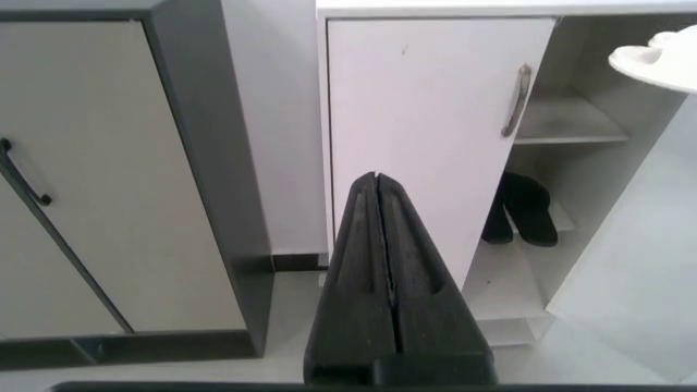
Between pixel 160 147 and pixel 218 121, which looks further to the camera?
pixel 218 121

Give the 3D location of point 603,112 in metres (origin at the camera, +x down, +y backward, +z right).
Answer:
(-0.155, -0.637, 0.464)

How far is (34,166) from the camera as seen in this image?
1.583 feet

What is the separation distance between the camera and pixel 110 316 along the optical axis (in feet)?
2.36

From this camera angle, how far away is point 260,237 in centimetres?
88.1

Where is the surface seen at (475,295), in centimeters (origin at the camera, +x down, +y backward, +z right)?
(22.9, -85.6, 31.3)

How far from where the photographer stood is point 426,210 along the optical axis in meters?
0.56

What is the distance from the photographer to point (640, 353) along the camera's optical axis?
28.03 inches

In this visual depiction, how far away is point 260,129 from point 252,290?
34.8cm

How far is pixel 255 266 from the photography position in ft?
2.69

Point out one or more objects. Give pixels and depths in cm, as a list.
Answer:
- black slippers (521,209): 74.7 cm

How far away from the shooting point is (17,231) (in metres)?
0.56

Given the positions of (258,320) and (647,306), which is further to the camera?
(258,320)

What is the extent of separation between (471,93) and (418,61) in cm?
8.0

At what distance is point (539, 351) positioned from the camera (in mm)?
902

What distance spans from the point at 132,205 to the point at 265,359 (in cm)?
53.7

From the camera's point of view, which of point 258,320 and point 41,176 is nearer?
point 41,176

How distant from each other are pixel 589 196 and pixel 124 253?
33.06 inches
